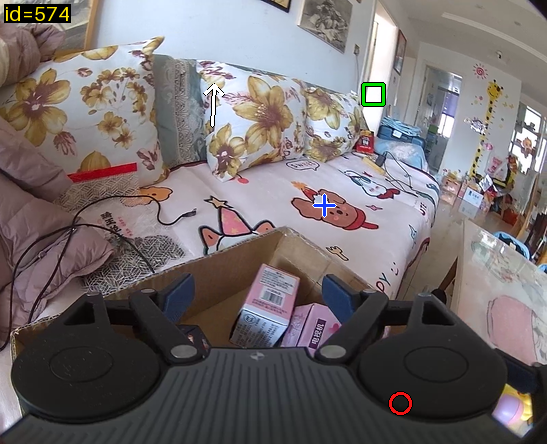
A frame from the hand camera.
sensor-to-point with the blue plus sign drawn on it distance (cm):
75.6
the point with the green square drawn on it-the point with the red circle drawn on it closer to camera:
point with the red circle drawn on it
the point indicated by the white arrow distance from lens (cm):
65.2
